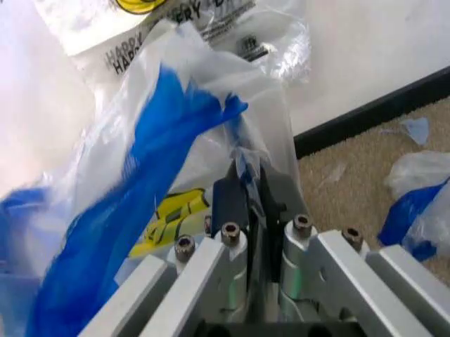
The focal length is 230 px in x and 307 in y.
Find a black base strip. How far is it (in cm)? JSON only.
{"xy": [430, 89], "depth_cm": 42.6}
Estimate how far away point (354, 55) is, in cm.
38.8
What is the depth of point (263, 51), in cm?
31.2
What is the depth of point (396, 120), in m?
0.45
